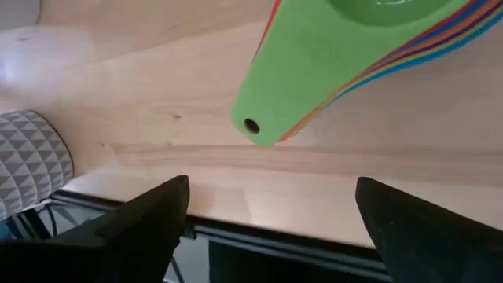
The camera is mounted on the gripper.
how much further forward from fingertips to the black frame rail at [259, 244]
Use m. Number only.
0.110
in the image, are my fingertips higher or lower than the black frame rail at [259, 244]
Higher
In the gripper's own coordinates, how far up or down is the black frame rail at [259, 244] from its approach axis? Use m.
0.134 down
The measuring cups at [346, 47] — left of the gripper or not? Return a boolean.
False
